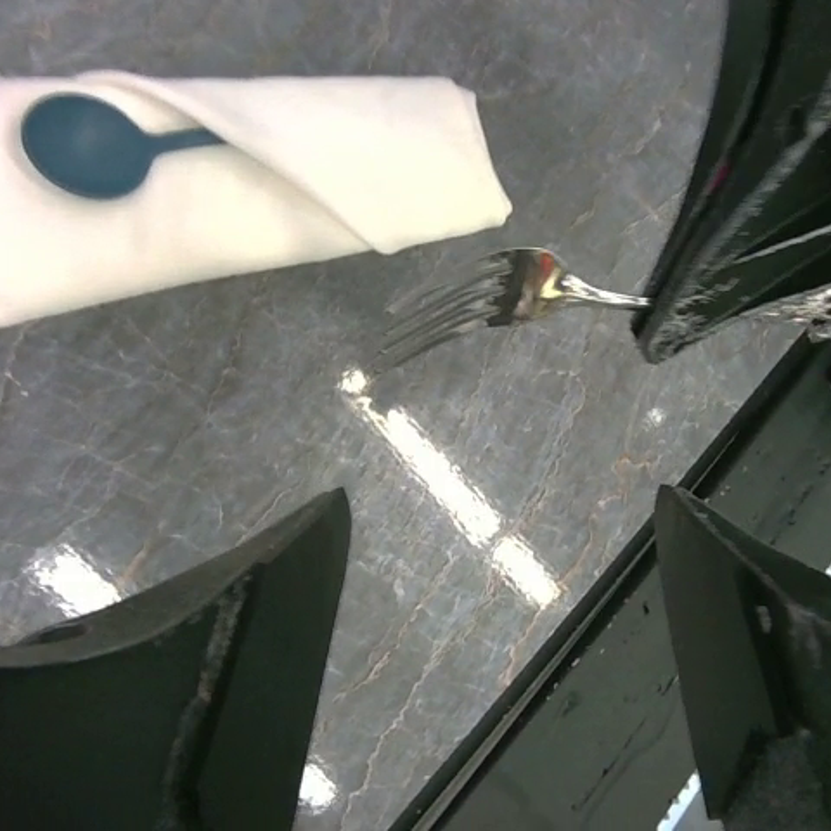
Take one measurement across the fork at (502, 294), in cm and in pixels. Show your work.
Physical size ≈ 2.1 cm
Edge pixels: (493, 255), (510, 325)
Size in the image = √((510 - 493)² + (325 - 255)²) = 72 px
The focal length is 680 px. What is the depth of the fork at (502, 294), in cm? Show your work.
Distance = focal length · physical size / size in the image = 680 · 2.1 / 72 = 19.8 cm
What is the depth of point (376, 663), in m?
0.339
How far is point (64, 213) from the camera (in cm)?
26.5
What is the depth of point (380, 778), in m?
0.337
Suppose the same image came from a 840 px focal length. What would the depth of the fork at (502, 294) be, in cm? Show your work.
Distance = focal length · physical size / size in the image = 840 · 2.1 / 72 = 24.5 cm
